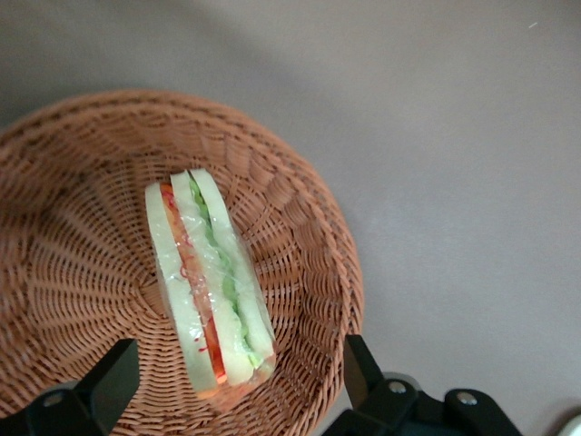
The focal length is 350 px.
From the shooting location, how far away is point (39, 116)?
215 millimetres

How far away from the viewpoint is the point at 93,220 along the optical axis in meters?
0.26

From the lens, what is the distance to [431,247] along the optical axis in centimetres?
30.8

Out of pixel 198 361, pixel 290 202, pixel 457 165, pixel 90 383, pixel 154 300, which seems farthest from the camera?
pixel 457 165

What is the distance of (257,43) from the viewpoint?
273mm

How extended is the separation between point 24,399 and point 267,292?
19.5cm

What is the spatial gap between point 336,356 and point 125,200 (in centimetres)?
19.4

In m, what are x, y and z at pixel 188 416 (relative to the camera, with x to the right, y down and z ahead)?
(-0.088, 0.163, 0.294)

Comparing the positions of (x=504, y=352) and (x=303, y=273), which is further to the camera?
(x=504, y=352)

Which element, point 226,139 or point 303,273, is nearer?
point 226,139

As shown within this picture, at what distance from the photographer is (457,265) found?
1.025ft

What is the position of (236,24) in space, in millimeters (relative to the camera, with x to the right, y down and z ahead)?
(-44, -153, 269)

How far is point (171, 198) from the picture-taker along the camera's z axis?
0.764ft

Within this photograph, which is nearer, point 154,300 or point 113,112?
point 113,112

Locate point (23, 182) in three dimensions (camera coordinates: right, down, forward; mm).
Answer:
(-183, -27, 237)

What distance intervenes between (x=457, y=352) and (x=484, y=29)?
282mm

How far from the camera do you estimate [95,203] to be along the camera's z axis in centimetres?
26.3

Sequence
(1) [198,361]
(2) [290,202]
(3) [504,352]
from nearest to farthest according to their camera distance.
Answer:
(1) [198,361], (2) [290,202], (3) [504,352]

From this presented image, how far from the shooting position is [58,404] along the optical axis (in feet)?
0.32

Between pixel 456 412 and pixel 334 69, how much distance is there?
0.26 metres

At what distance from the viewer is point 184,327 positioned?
0.18 metres

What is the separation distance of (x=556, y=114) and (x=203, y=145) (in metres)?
0.30

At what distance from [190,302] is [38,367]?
179 millimetres
